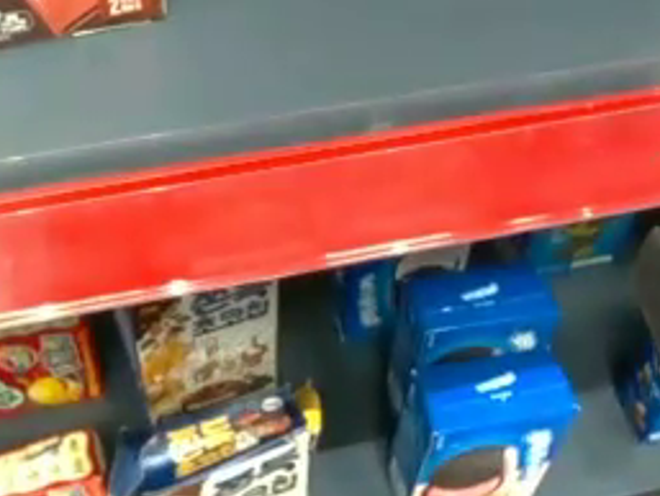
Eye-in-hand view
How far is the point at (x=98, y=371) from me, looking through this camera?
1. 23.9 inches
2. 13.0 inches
1. 23.9 inches
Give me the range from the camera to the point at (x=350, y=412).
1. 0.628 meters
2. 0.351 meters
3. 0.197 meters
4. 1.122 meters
1. 0.628 meters
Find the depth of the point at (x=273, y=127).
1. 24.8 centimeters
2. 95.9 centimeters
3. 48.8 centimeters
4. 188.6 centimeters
1. 24.8 centimeters
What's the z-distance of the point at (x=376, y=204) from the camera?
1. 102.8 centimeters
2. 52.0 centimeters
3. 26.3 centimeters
3. 26.3 centimeters
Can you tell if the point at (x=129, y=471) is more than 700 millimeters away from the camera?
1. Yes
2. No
2. No
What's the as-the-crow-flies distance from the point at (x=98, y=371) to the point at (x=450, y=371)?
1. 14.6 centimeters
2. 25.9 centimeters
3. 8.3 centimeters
2. 25.9 centimeters
